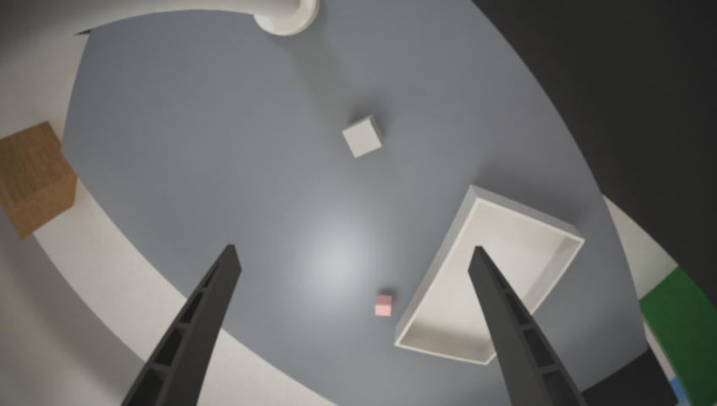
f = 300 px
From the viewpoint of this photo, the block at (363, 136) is 14.1 inches away.
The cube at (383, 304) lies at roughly 19.1 inches from the camera.
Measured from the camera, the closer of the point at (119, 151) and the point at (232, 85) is the point at (232, 85).
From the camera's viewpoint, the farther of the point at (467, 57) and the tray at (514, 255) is the tray at (514, 255).
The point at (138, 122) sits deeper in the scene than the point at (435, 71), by 3.8 inches.
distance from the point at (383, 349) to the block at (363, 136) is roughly 17.7 inches
